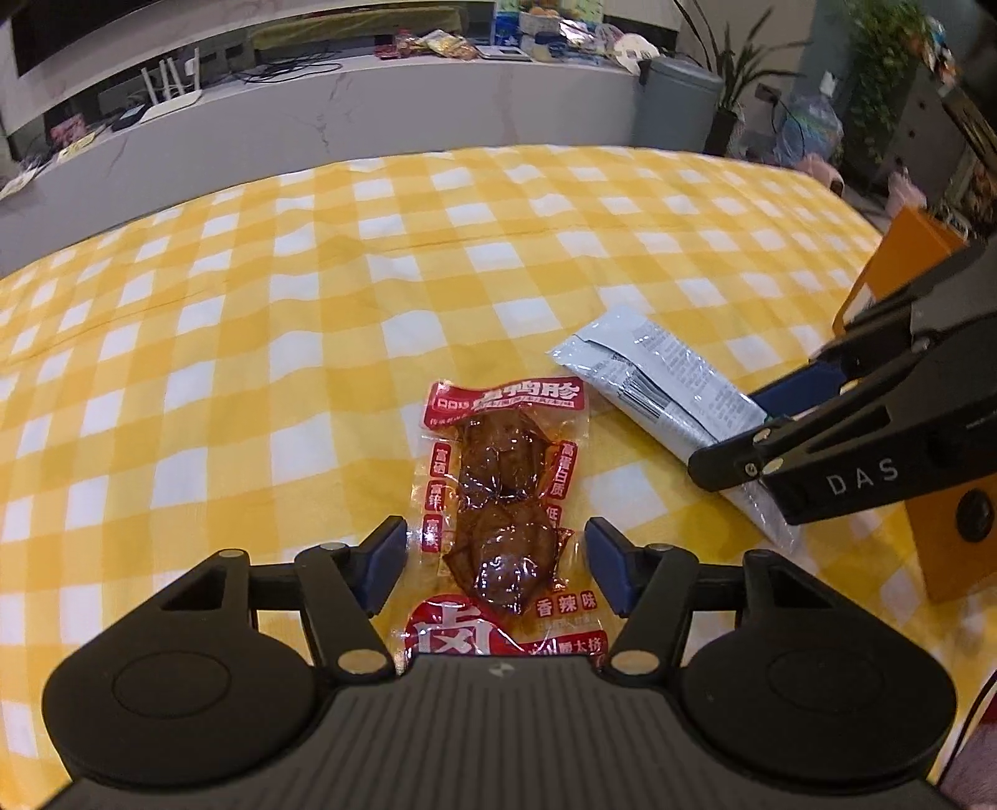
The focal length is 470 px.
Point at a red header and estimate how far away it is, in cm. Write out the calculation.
Position in the image: (452, 403)
Endpoints: (427, 406), (583, 387)
Apparent size = √((583 − 427)² + (406 − 387)²) = 157 px
True size ≈ 6.5 cm
Depth = focal length × true size ÷ apparent size = 470 × 6.5 ÷ 157 = 19.5 cm
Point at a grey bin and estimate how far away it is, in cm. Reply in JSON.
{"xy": [677, 105], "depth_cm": 110.1}
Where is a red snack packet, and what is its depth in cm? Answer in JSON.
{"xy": [496, 577], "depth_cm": 14.0}
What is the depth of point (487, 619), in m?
0.135
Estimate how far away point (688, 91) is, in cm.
104.4
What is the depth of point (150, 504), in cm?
16.1
